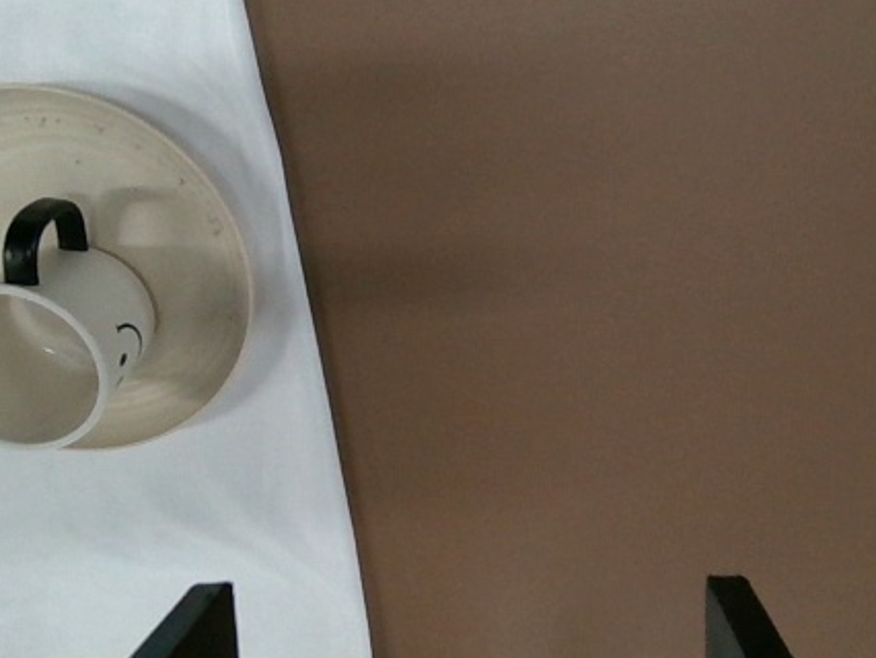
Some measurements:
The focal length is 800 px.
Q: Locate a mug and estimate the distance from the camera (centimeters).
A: column 27, row 352, 49 centimeters
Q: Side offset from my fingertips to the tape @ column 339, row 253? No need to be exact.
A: I don't see the tape anywhere in the frame.
